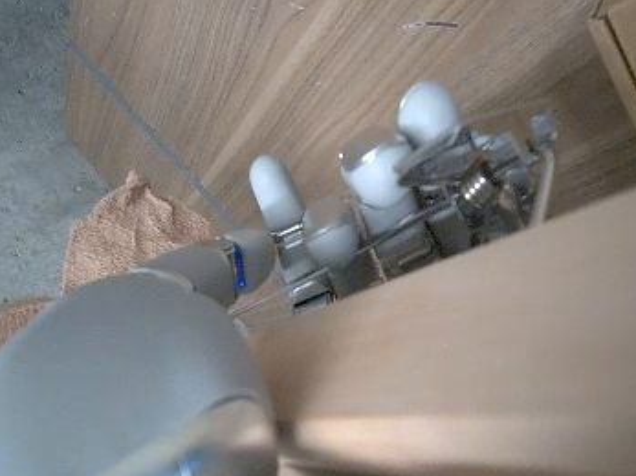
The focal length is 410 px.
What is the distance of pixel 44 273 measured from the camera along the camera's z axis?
64.8 cm

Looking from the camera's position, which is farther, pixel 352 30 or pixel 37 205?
pixel 37 205

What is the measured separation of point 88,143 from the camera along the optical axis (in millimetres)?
677

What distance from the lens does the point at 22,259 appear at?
64.0 centimetres

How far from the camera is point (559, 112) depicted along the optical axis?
10.17 inches

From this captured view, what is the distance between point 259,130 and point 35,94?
51.0 cm

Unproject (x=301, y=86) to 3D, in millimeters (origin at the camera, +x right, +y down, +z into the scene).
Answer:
(-13, -119, 367)

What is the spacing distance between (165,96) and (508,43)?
0.37 metres

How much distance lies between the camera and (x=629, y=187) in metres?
0.26

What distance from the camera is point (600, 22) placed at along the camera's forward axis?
17.0 cm

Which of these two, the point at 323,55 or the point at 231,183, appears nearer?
the point at 323,55

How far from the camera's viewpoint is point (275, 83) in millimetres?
382

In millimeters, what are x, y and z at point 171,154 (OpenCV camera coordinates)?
(-190, -98, 556)

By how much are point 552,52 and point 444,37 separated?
67 mm

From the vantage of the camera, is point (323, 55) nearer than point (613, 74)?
No

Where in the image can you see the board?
[534, 356]

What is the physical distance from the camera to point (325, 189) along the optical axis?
0.43 metres

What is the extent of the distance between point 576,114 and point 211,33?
30.9cm
